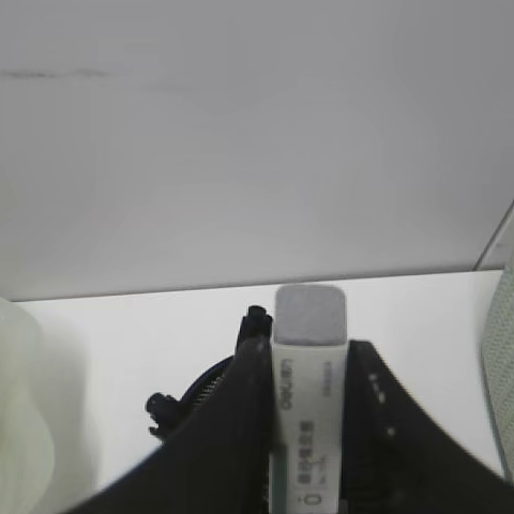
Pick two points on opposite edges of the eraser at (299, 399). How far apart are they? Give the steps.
Real size ~ 1.3 cm
Edges: (275, 399), (342, 399)
Size in the image = 342 - 275 = 67 px
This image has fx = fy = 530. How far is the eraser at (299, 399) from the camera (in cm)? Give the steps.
Depth = focal length * real size / size in the image = 530 * 1.3 / 67 = 10.3 cm
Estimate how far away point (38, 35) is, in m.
0.208
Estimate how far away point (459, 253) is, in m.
0.367
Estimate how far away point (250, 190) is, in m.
0.289
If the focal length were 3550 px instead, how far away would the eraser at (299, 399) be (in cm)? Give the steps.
Depth = focal length * real size / size in the image = 3550 * 1.3 / 67 = 68.9 cm
